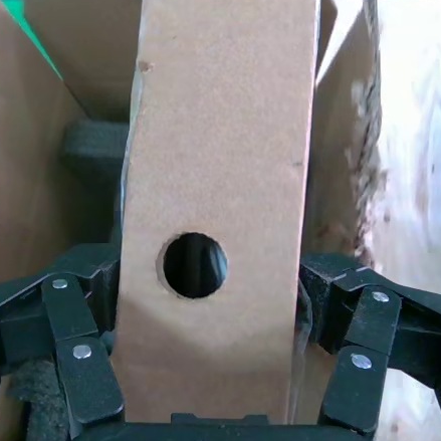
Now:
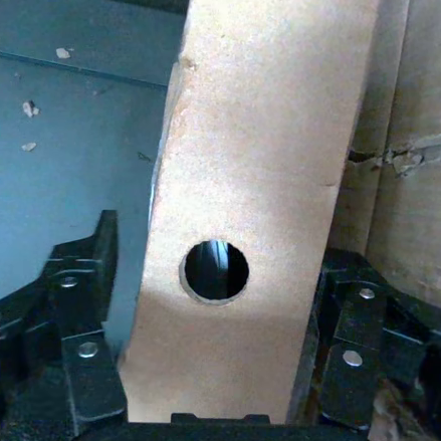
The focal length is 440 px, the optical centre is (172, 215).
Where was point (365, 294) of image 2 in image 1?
on the gripper
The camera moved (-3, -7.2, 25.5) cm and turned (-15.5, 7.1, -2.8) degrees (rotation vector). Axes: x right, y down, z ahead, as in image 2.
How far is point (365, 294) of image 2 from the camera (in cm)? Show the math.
Match in image 1: it moves with the camera, so can't triangulate
Depth ≈ 11.2 cm
